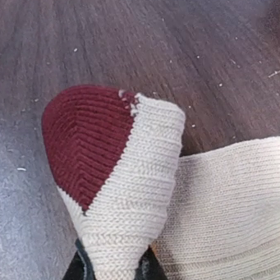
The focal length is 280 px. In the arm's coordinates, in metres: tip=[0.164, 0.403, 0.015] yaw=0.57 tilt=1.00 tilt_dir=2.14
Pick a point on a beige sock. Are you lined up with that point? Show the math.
Beige sock: pixel (238, 212)
Going straight down, the gripper lands at: (115, 253)
Gap right in the picture ≈ 0.053 m
Gap up in the picture ≈ 0.012 m
Picture right, in the arm's axes = (cos(yaw), sin(yaw)) = (cos(0.57), sin(0.57)) = (0.842, 0.540)
Picture up, in the arm's axes = (-sin(yaw), cos(yaw)) = (-0.540, 0.842)
Move = gap right × picture right + gap up × picture up = 0.053 × (0.842, 0.540) + 0.012 × (-0.540, 0.842) = (0.038, 0.039) m
Goal = tip + move = (0.164, 0.403) + (0.038, 0.039) = (0.202, 0.442) m
Distance to move = √(0.038² + 0.039²) = 0.054 m
Lined up (within 0.02 m)? 0.054 ≥ 0.02, so no
